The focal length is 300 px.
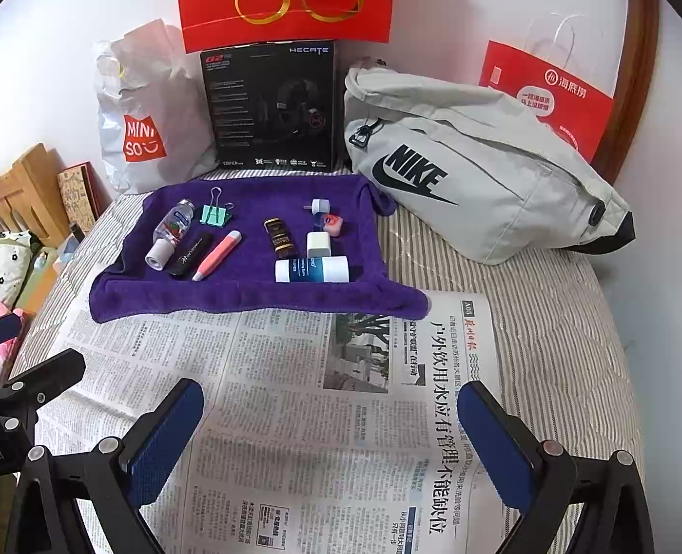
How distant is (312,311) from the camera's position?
1.028ft

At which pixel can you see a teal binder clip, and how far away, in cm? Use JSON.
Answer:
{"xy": [215, 213], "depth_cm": 39.0}

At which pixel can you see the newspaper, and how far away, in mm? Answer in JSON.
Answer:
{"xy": [301, 426], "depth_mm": 233}

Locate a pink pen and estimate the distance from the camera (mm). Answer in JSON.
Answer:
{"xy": [217, 254], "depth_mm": 344}

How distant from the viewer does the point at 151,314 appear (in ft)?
0.991

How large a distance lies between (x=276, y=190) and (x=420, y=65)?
332mm

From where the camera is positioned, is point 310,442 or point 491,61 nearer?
point 310,442

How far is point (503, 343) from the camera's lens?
294 mm

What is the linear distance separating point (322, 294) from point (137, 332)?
0.222m

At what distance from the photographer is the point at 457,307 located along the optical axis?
311 mm

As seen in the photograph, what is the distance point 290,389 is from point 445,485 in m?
0.165

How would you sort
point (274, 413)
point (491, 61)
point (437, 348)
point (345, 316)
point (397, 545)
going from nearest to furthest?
point (397, 545)
point (274, 413)
point (437, 348)
point (345, 316)
point (491, 61)

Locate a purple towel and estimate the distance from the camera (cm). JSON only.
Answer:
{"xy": [245, 295], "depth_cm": 29.3}

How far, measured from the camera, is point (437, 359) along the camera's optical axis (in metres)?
0.278

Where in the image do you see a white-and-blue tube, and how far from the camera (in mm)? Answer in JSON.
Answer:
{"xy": [313, 270], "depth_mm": 302}

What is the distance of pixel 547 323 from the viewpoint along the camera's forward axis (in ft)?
1.027

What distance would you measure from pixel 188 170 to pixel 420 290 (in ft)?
1.438

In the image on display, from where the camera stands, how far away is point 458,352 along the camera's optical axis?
282 mm

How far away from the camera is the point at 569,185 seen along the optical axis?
243mm

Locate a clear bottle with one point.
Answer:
[170,231]

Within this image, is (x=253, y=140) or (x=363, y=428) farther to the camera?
(x=253, y=140)

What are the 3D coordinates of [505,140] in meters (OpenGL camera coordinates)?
(0.185, 0.156, -0.275)

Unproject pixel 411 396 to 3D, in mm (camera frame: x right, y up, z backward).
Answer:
(65, -109, -255)
